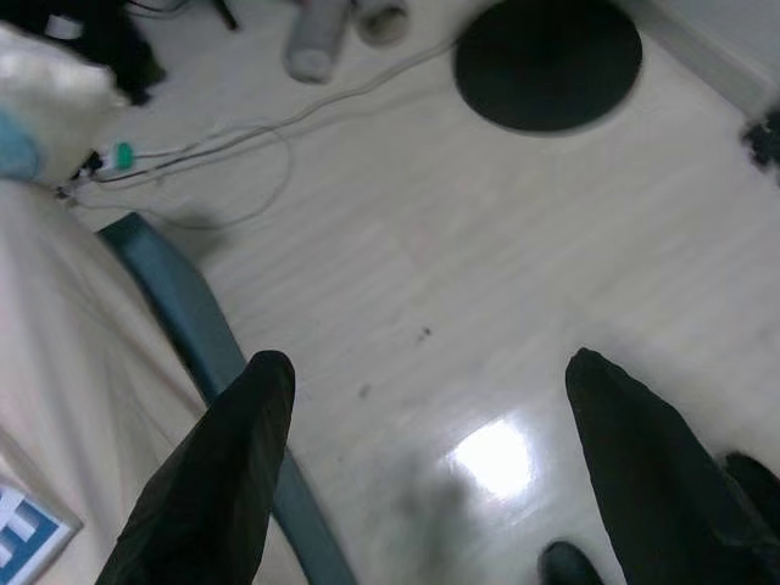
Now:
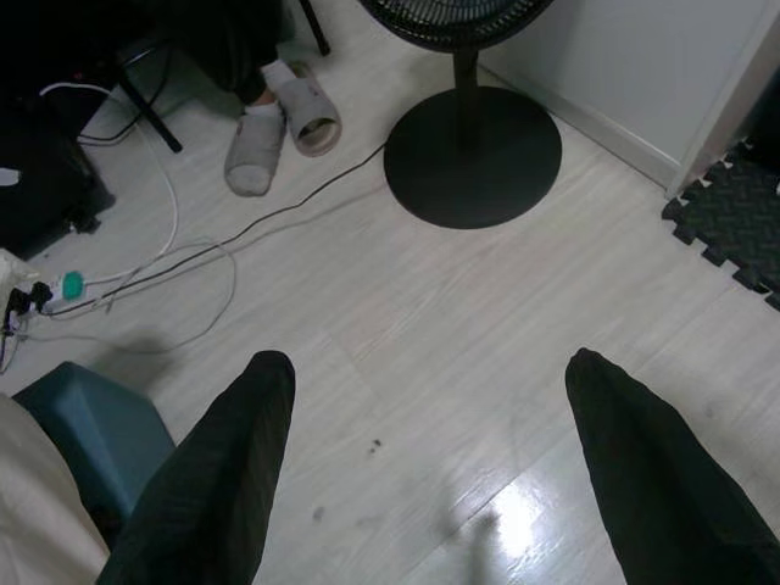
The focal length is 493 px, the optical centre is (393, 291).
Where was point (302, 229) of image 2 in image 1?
[363, 120]
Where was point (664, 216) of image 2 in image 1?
[744, 141]
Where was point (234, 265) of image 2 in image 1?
[290, 150]
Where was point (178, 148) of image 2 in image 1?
[237, 27]
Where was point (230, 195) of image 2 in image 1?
[289, 80]
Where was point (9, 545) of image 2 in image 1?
[114, 341]
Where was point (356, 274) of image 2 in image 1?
[416, 170]
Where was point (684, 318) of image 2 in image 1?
[748, 242]
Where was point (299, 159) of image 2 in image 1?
[364, 47]
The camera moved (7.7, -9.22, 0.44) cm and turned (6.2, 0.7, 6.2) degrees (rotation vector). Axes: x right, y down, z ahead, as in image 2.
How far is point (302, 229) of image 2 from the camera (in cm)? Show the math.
In image 1: (363, 120)
Lens distortion: small
Without the rotation = (363, 120) rotated by (-6.2, -0.7, -6.2) degrees = (343, 182)
Shift in y = 182 - 229 = -47 px
Pixels from centre = 182 - 291 = -109 px
Depth = (focal length * move down - pixels from centre * move ahead) / shift = (493 * (-9.22) - (-109) * 0.44) / (-47) = (-4545.46 - (-47.96)) / (-47) = -4497.5 / (-47) = 95.7 cm
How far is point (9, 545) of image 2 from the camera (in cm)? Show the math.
In image 1: (114, 341)
Lens distortion: small
Without the rotation = (114, 341) rotated by (-6.2, -0.7, -6.2) degrees = (110, 427)
Shift in y = 427 - 545 = -118 px
Pixels from centre = 427 - 291 = 136 px
Depth = (focal length * move down - pixels from centre * move ahead) / shift = (493 * (-9.22) - 136 * 0.44) / (-118) = (-4545.46 - 59.84) / (-118) = -4605.3 / (-118) = 39.0 cm
